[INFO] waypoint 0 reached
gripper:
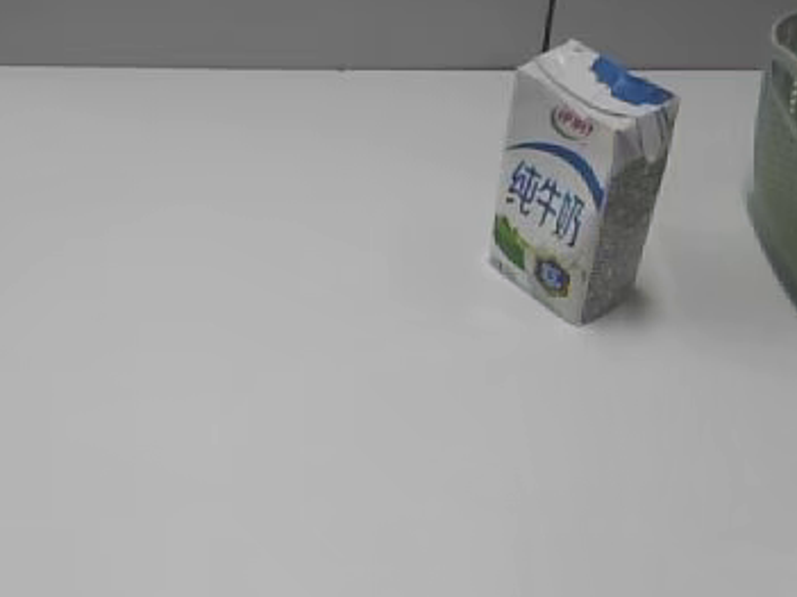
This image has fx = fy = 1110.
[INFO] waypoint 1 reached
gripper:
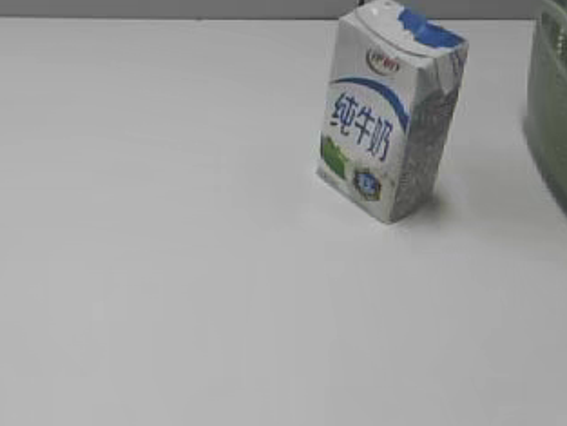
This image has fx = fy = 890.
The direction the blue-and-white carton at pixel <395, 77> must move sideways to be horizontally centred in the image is left.
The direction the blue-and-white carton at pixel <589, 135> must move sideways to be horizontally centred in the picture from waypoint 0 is left.
